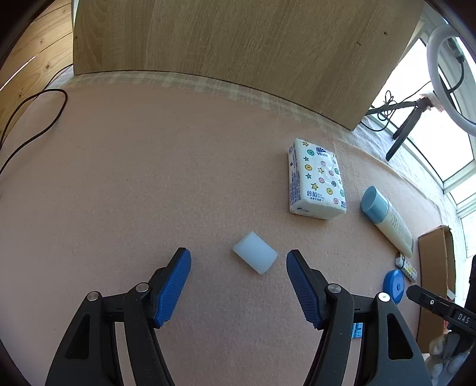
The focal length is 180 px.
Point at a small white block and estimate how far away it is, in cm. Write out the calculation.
Location: (255, 252)
Edges: (246, 262), (265, 242)
Span in pixels = √((265 - 246)² + (262 - 242)²) = 28 px
Physical span ≈ 2.1 cm
Depth = focal length · physical span / span in pixels = 180 · 2.1 / 28 = 13.5 cm
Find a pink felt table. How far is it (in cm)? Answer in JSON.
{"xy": [119, 178], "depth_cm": 13.5}
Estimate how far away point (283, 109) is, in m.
0.239
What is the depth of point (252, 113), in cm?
21.2
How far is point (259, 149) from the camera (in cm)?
18.8
